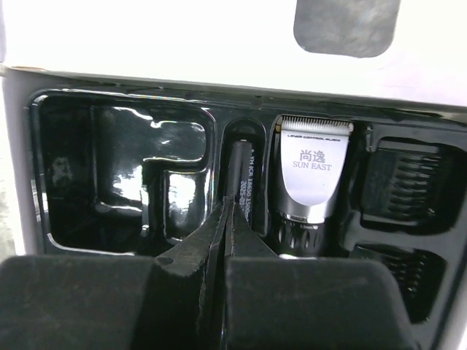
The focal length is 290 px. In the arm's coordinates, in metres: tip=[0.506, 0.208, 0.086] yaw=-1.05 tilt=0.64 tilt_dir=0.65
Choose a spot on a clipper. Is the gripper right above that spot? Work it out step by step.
Clipper: at (311, 147)
Where the gripper would land: (232, 199)
Error right in the image ≈ 0.044 m
Error up in the image ≈ 0.029 m
Image right, in the arm's axes = (cos(yaw), sin(yaw)) = (cos(-1.05), sin(-1.05)) = (0.498, -0.867)
Image up, in the arm's axes = (-sin(yaw), cos(yaw)) = (0.867, 0.498)
Move = error right × image right + error up × image up = 0.044 × (0.498, -0.867) + 0.029 × (0.867, 0.498) = (0.047, -0.024) m
New position = tip + move = (0.506, 0.208) + (0.047, -0.024) = (0.553, 0.184) m
Distance to move = √(0.047² + (-0.024)²) = 0.053 m
Lined up (within 0.02 m)? 0.053 ≥ 0.02, so no
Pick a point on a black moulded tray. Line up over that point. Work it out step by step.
Black moulded tray: at (130, 162)
Where the gripper would land: (232, 199)
Error right in the image ≈ -0.079 m
Error up in the image ≈ 0.013 m
Image right, in the arm's axes = (cos(yaw), sin(yaw)) = (cos(-1.05), sin(-1.05)) = (0.498, -0.867)
Image up, in the arm's axes = (-sin(yaw), cos(yaw)) = (0.867, 0.498)
Move = error right × image right + error up × image up = -0.079 × (0.498, -0.867) + 0.013 × (0.867, 0.498) = (-0.028, 0.075) m
New position = tip + move = (0.506, 0.208) + (-0.028, 0.075) = (0.478, 0.283) m
Distance to move = √((-0.028)² + 0.075²) = 0.080 m
Lined up before moving (within 0.02 m)? 0.080 ≥ 0.02, so no
